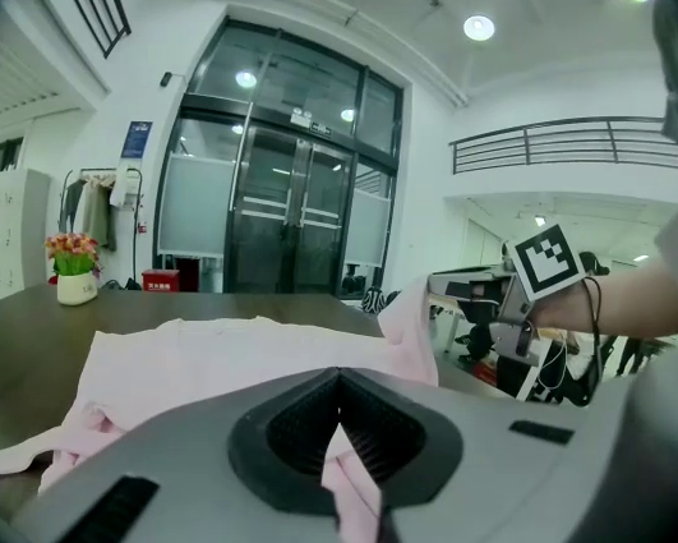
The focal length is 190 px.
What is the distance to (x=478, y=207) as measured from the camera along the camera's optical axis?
4141 mm

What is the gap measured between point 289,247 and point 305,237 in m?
0.283

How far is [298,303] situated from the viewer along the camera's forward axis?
0.645m

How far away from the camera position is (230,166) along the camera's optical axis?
210.1 centimetres

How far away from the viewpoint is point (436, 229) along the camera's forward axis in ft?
11.845

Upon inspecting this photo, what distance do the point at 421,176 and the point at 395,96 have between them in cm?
188.1

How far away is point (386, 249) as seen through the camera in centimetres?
344.5

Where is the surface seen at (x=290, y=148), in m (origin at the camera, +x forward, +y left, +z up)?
(2.369, 0.664, 1.702)

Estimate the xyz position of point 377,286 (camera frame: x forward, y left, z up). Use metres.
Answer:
(3.567, -0.716, -0.287)

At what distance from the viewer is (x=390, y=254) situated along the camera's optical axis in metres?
3.371

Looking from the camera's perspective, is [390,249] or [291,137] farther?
[390,249]

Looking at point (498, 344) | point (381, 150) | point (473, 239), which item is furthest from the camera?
point (473, 239)

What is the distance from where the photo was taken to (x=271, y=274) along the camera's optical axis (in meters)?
2.583

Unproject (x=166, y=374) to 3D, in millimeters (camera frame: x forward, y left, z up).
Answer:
(200, 247, -149)

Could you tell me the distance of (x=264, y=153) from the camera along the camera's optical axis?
2.239 m

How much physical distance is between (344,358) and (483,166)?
14.430 ft

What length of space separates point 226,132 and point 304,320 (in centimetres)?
278.9

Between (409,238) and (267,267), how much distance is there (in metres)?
2.398

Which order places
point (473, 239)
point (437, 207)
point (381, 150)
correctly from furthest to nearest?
point (473, 239), point (437, 207), point (381, 150)

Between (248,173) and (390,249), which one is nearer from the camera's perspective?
(248,173)

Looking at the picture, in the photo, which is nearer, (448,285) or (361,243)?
(448,285)

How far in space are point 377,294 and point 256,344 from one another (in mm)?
2771

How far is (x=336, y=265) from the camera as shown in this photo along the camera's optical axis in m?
3.031
